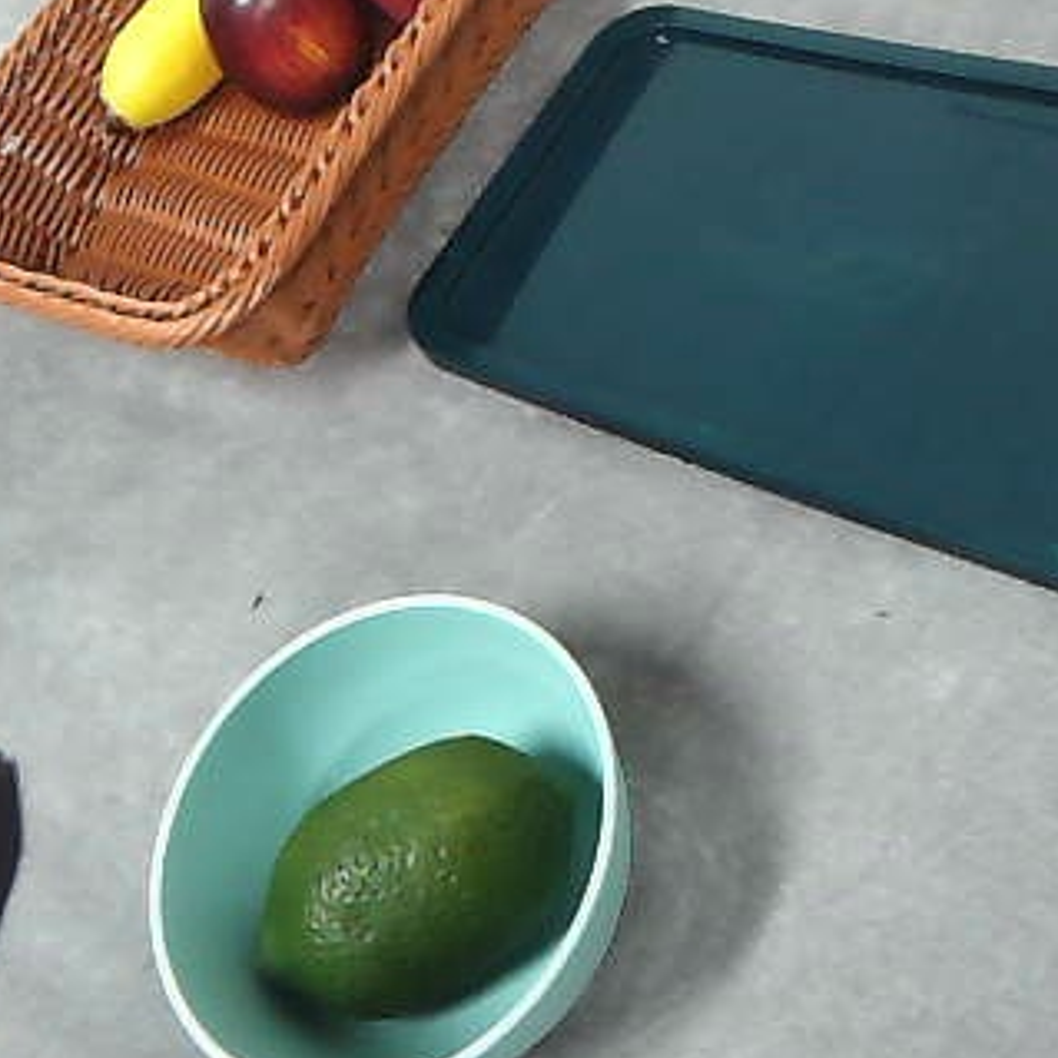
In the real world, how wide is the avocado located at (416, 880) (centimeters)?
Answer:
5.6 centimeters.
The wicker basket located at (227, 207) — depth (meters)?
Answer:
0.572 meters.
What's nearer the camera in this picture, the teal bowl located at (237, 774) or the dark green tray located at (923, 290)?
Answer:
The teal bowl.
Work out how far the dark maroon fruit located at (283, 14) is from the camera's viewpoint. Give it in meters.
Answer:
0.541 meters.
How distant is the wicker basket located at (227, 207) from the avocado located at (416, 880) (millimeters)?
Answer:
312 millimeters.
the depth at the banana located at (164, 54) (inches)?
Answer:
22.8 inches.
